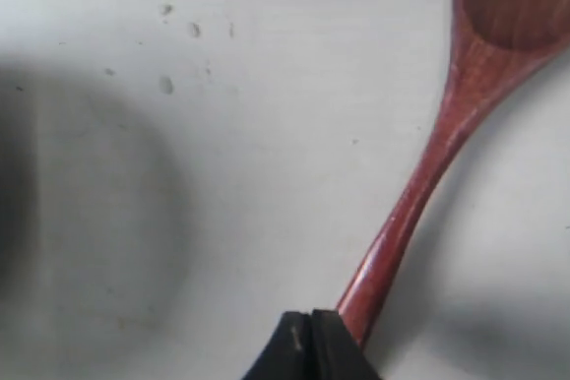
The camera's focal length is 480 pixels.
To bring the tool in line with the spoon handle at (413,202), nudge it right.
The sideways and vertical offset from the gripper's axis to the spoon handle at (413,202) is 3.0 cm right and 2.6 cm up.
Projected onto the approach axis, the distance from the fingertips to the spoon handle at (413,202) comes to 3.4 cm.
